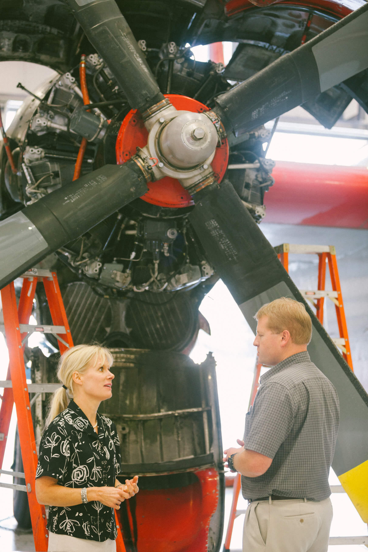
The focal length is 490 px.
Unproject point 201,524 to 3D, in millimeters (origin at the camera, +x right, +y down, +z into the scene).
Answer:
(150, 2168, 4242)

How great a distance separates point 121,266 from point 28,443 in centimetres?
155

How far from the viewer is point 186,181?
3.62 m

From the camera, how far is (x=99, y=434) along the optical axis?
7.82 ft

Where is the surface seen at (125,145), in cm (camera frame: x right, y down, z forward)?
(-43, -96, 359)

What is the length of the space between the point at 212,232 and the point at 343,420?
1573mm

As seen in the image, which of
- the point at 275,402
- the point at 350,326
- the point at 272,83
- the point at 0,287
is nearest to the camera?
the point at 275,402

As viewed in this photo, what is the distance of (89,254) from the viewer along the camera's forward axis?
13.6 feet

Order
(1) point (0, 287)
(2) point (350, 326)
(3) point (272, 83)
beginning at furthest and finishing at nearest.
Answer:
1. (2) point (350, 326)
2. (3) point (272, 83)
3. (1) point (0, 287)

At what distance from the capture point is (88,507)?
2207 mm

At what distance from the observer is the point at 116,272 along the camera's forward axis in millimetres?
4133

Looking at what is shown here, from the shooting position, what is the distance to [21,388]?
3662mm

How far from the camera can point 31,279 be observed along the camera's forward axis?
13.8 ft

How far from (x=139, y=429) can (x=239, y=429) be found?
629 cm

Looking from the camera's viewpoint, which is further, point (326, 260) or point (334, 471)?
point (326, 260)

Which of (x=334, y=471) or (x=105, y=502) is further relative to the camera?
(x=334, y=471)

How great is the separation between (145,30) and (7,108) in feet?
30.0

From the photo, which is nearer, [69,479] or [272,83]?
[69,479]

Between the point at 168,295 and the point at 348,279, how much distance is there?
656 centimetres

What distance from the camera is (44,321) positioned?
15.5ft

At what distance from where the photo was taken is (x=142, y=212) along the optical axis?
402 cm

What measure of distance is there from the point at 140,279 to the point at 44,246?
130 centimetres

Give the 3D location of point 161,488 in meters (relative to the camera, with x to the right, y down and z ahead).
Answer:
(-0.19, 1.84, 4.22)
